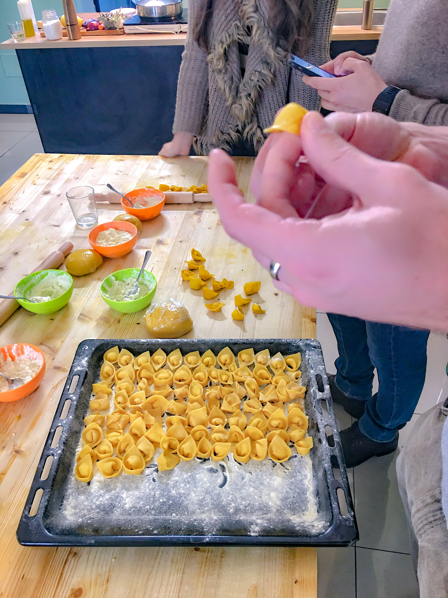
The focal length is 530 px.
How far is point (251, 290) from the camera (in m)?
1.155
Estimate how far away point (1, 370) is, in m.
1.007
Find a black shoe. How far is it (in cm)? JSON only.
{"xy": [361, 446], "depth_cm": 133.7}
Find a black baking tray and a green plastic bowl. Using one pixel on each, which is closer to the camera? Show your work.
Black baking tray: pixel (174, 522), depth ~ 80.4 cm
Green plastic bowl: pixel (46, 304), depth ~ 110.9 cm
Compare the depths: 80.4 < 110.9
Closer to the camera: black baking tray
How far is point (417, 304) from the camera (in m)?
0.583
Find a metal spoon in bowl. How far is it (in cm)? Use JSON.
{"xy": [136, 285], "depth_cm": 116.2}
